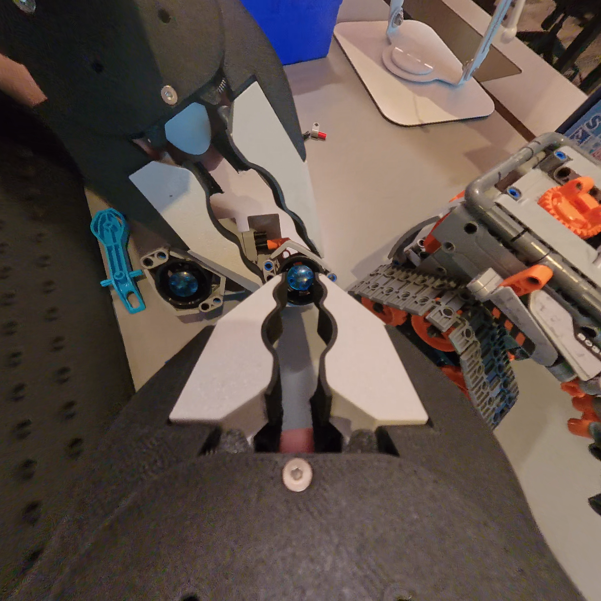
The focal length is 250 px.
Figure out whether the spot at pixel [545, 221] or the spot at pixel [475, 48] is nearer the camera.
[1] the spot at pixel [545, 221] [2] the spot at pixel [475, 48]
[1] the spot at pixel [545, 221]
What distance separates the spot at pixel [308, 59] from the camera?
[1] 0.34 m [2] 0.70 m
[1] 0.34 m
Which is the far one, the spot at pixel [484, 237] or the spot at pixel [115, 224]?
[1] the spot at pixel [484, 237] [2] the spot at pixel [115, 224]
[2] the spot at pixel [115, 224]
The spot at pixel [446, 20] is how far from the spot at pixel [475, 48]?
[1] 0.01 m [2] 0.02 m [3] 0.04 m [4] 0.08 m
[4] 0.08 m
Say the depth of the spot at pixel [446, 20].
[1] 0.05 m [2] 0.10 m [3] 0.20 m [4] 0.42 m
[4] 0.42 m
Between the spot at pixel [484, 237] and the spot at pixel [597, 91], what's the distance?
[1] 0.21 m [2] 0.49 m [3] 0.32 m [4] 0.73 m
[1] 0.21 m
